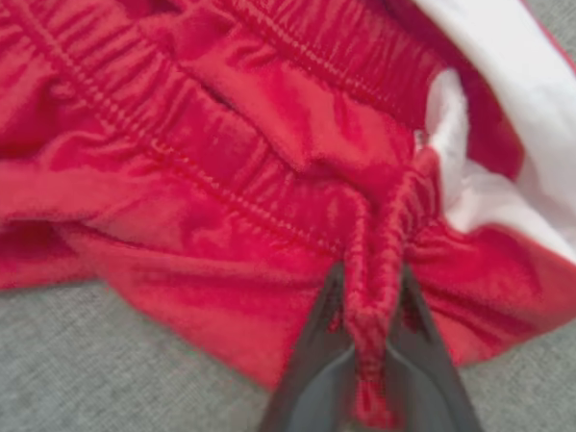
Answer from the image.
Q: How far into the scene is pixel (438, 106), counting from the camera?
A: 4.0 in
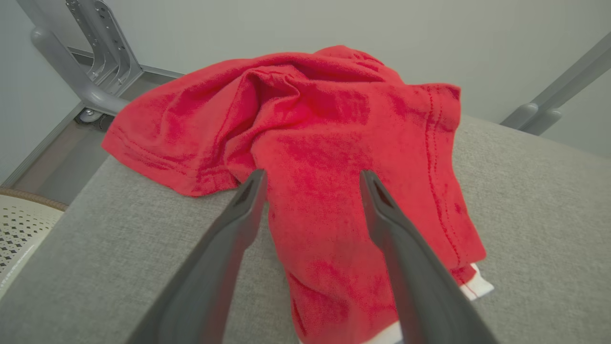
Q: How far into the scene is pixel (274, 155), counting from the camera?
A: 4.7 in
